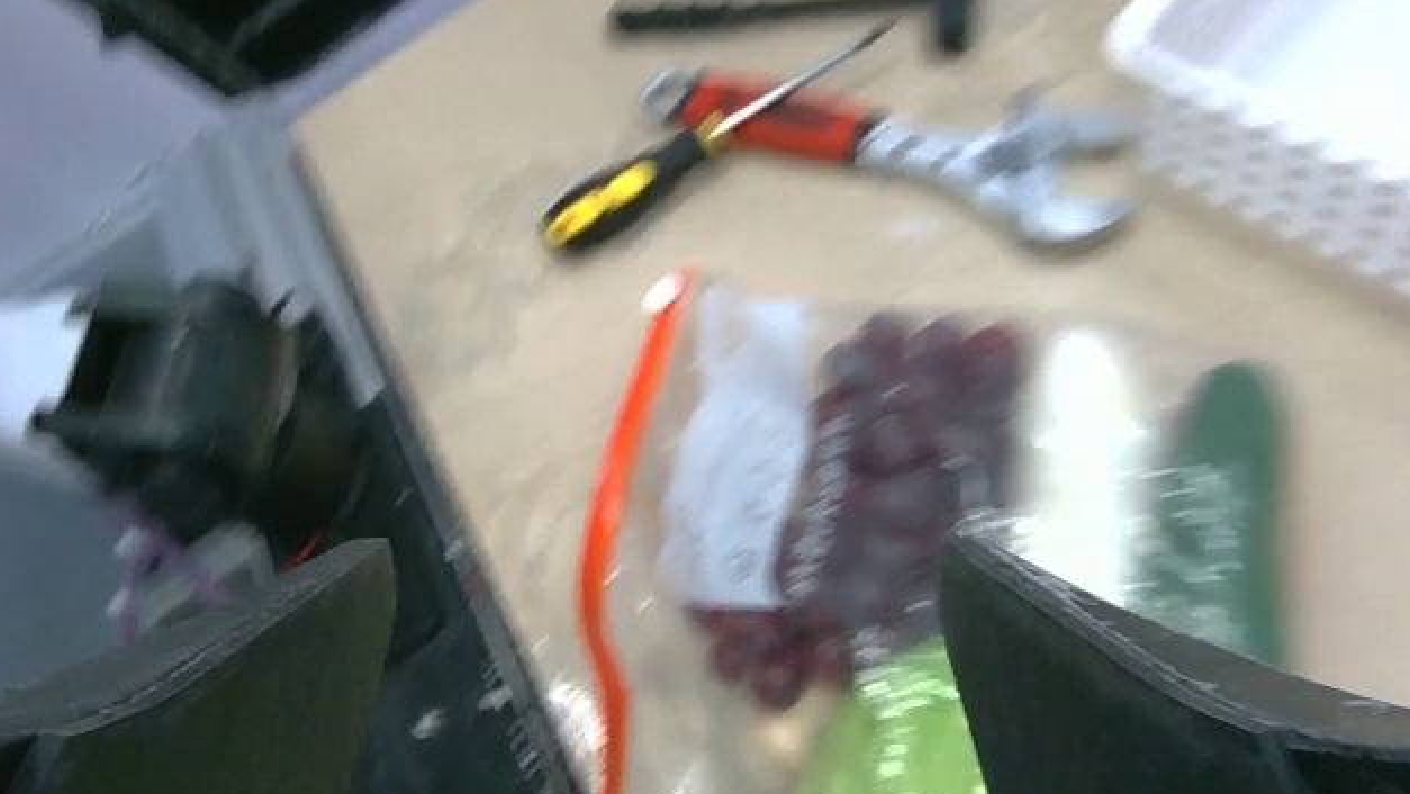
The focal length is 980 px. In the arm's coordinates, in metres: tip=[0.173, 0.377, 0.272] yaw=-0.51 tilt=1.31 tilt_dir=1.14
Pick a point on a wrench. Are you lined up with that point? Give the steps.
Wrench: pixel (997, 167)
Going straight down, the gripper lands at: (835, 738)
Offset right in the image ≈ 0.090 m
Offset up in the image ≈ 0.243 m
Image right, in the arm's axes = (cos(yaw), sin(yaw)) = (cos(-0.51), sin(-0.51)) = (0.873, -0.488)
Image up, in the arm's axes = (-sin(yaw), cos(yaw)) = (0.488, 0.873)
Move = offset right × image right + offset up × image up = 0.090 × (0.873, -0.488) + 0.243 × (0.488, 0.873) = (0.197, 0.168) m
New position = tip + move = (0.173, 0.377) + (0.197, 0.168) = (0.370, 0.545) m
Distance to move = √(0.197² + 0.168²) = 0.259 m
Lined up (within 0.02 m)? 0.259 ≥ 0.02, so no
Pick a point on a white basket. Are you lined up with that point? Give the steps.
White basket: pixel (1314, 34)
Going straight down, the gripper lands at: (835, 738)
Offset right in the image ≈ 0.238 m
Offset up in the image ≈ 0.288 m
Image right, in the arm's axes = (cos(yaw), sin(yaw)) = (cos(-0.51), sin(-0.51)) = (0.873, -0.488)
Image up, in the arm's axes = (-sin(yaw), cos(yaw)) = (0.488, 0.873)
Move = offset right × image right + offset up × image up = 0.238 × (0.873, -0.488) + 0.288 × (0.488, 0.873) = (0.348, 0.135) m
New position = tip + move = (0.173, 0.377) + (0.348, 0.135) = (0.521, 0.512) m
Distance to move = √(0.348² + 0.135²) = 0.373 m
Lined up (within 0.02 m)? 0.373 ≥ 0.02, so no
